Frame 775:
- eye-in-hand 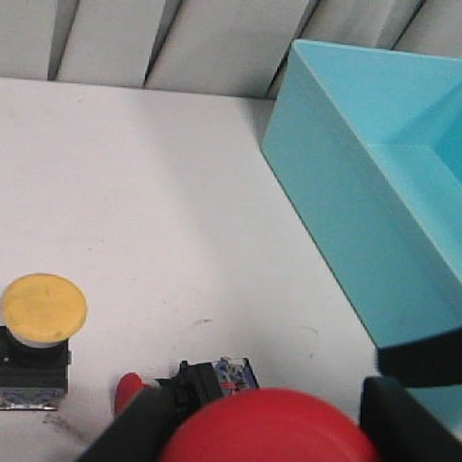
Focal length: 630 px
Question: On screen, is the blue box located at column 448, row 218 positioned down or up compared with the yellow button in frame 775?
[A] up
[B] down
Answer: A

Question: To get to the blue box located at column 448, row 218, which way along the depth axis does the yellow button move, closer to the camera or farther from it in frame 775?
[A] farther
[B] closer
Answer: A

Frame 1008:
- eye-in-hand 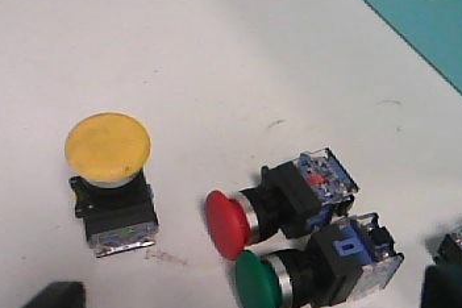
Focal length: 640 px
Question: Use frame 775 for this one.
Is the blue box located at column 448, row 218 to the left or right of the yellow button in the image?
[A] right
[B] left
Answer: A

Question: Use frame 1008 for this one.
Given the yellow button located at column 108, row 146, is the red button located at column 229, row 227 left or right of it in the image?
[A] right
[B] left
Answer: A

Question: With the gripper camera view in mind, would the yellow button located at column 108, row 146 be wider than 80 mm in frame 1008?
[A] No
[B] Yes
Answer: A

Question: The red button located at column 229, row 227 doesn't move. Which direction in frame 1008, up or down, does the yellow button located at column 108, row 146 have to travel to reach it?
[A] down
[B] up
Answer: A

